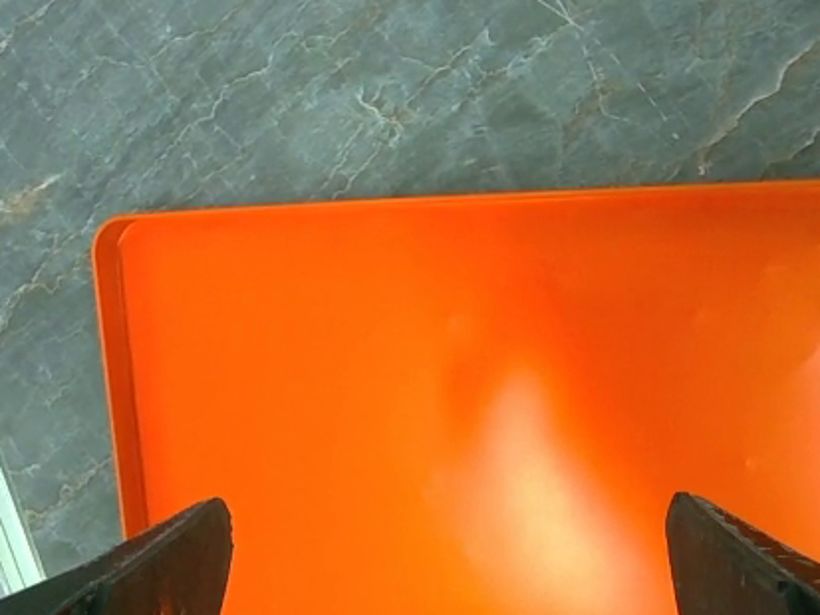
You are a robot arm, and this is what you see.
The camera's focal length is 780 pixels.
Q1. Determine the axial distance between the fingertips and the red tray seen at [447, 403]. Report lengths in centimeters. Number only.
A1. 10.6

